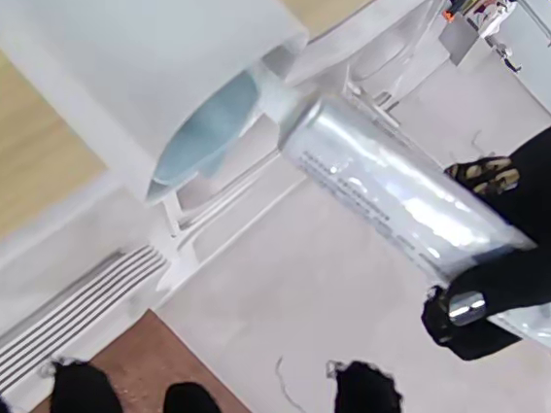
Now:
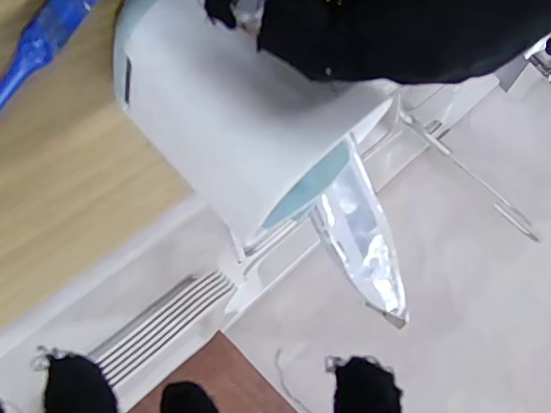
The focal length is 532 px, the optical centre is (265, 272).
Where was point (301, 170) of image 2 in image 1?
[194, 108]
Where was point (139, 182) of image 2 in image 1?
[46, 142]
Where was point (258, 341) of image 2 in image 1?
[193, 321]
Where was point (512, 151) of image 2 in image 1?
[461, 125]
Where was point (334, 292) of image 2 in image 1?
[275, 269]
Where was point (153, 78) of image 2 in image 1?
out of view
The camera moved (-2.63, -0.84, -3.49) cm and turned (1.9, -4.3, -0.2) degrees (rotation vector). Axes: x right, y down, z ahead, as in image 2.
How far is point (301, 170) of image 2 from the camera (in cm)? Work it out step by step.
In image 1: (194, 108)
Lens distortion: small
Without the rotation = (194, 108) rotated by (-1.9, 4.3, 0.2) degrees = (235, 128)
Shift in x = 235 − 301 = -66 px
Pixels from centre = 235 − 265 = -30 px
Depth = (focal length × move right − pixels from centre × move ahead) / shift = (532 × (-2.63) − (-30) × (-3.49)) / (-66) = (-1399.16 − 104.7) / (-66) = -1503.86 / (-66) = 22.8 cm
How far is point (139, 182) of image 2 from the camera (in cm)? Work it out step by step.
In image 1: (46, 142)
Lens distortion: small
Without the rotation = (46, 142) rotated by (-1.9, 4.3, 0.2) degrees = (93, 163)
Shift in x = 93 − 139 = -46 px
Pixels from centre = 93 − 265 = -172 px
Depth = (focal length × move right − pixels from centre × move ahead) / shift = (532 × (-2.63) − (-172) × (-3.49)) / (-46) = (-1399.16 − 600.28) / (-46) = -1999.44 / (-46) = 43.5 cm
